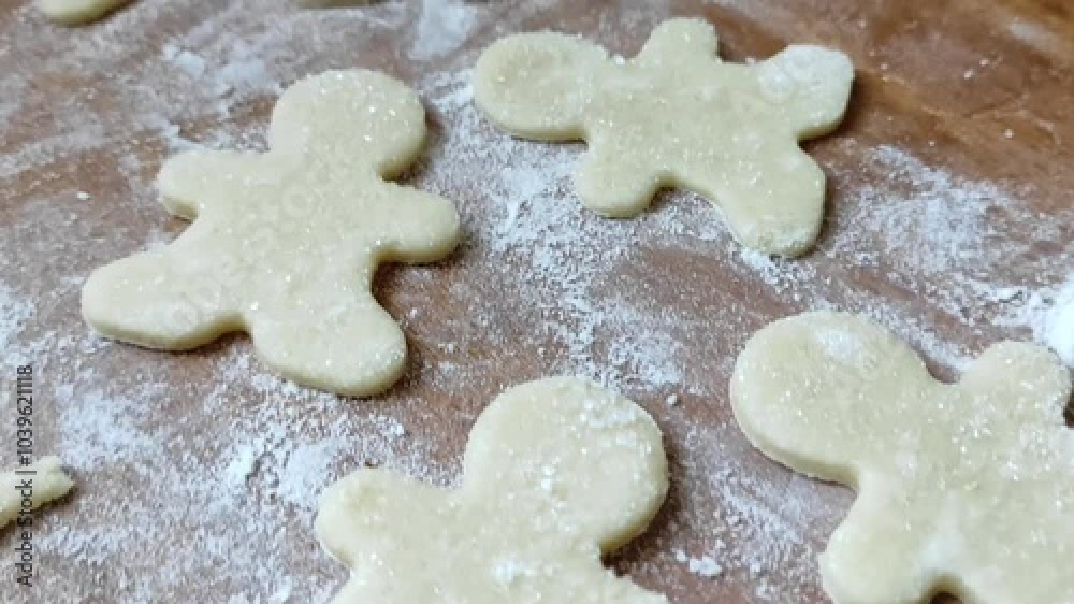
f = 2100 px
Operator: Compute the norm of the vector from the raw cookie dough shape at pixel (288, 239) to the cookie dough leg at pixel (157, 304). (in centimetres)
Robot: 3.4 cm.
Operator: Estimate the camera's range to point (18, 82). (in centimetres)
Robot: 53.9 cm.
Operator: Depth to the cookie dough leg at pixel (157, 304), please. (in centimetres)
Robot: 47.6 cm.
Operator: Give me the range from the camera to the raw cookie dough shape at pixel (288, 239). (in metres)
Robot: 0.488 m.
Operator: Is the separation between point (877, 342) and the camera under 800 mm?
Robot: Yes.
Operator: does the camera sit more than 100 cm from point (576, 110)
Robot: No.
